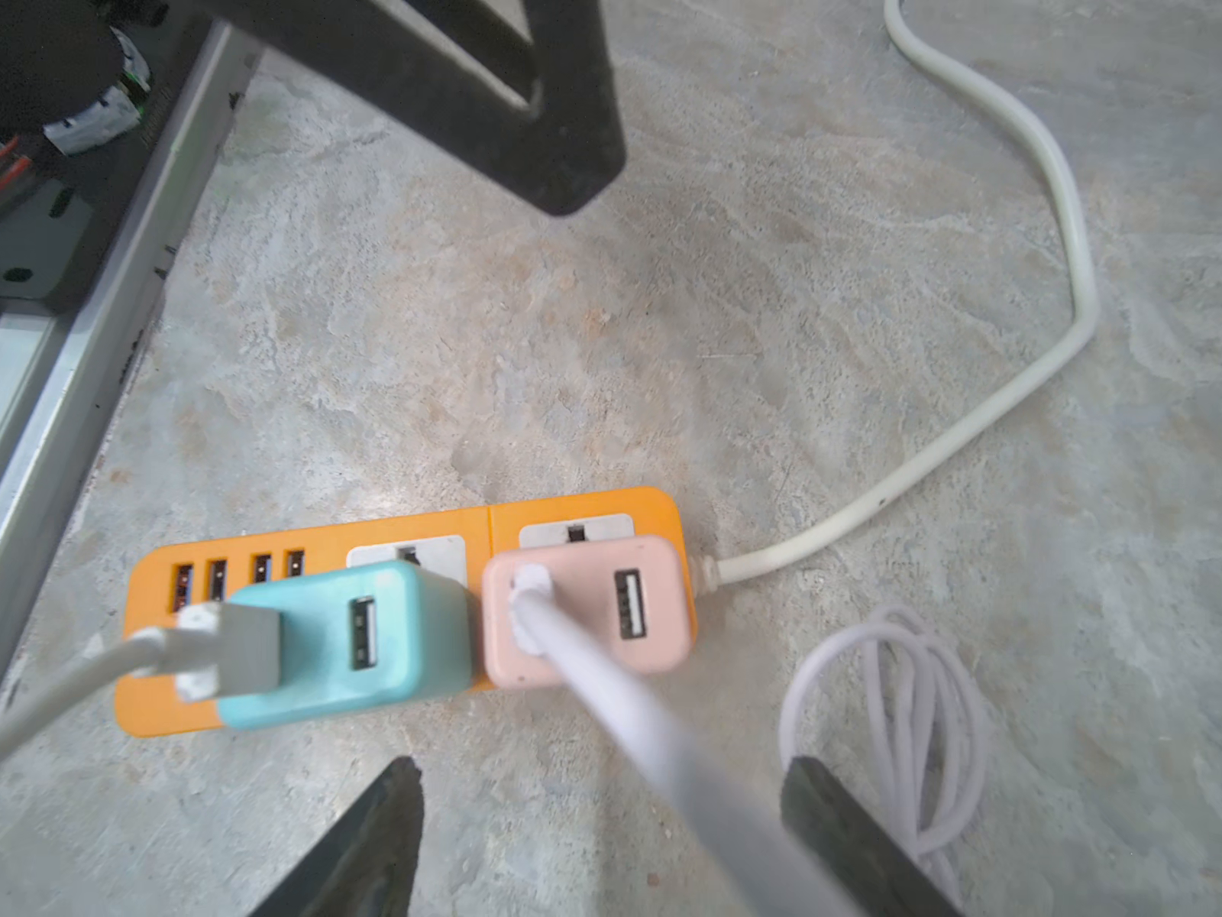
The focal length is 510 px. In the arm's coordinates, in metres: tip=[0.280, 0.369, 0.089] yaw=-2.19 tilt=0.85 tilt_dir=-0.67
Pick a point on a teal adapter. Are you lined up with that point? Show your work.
Teal adapter: pixel (350, 643)
Spot straight below the gripper: (589, 751)
Gap right in the picture ~ -0.051 m
Gap up in the picture ~ 0.023 m
Picture right, in the arm's axes = (cos(yaw), sin(yaw)) = (cos(-2.19), sin(-2.19)) = (-0.580, -0.814)
Picture up, in the arm's axes = (-sin(yaw), cos(yaw)) = (0.814, -0.580)
Move = gap right * picture right + gap up * picture up = -0.051 * (-0.580, -0.814) + 0.023 * (0.814, -0.580) = (0.048, 0.028) m
Goal = tip + move = (0.280, 0.369) + (0.048, 0.028) = (0.328, 0.397) m
Length of the move = sqrt(0.048**2 + 0.028**2) = 0.056 m
Lined up (within 0.02 m)? 0.056 >= 0.02, so no
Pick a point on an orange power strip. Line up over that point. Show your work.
Orange power strip: pixel (160, 699)
Spot straight below the gripper: (589, 751)
Gap right in the picture ~ -0.118 m
Gap up in the picture ~ 0.013 m
Picture right, in the arm's axes = (cos(yaw), sin(yaw)) = (cos(-2.19), sin(-2.19)) = (-0.580, -0.814)
Picture up, in the arm's axes = (-sin(yaw), cos(yaw)) = (0.814, -0.580)
Move = gap right * picture right + gap up * picture up = -0.118 * (-0.580, -0.814) + 0.013 * (0.814, -0.580) = (0.079, 0.089) m
Goal = tip + move = (0.280, 0.369) + (0.079, 0.089) = (0.359, 0.458) m
Length of the move = sqrt(0.079**2 + 0.089**2) = 0.119 m
Lined up to begin with (within 0.02 m)? 0.119 >= 0.02, so no
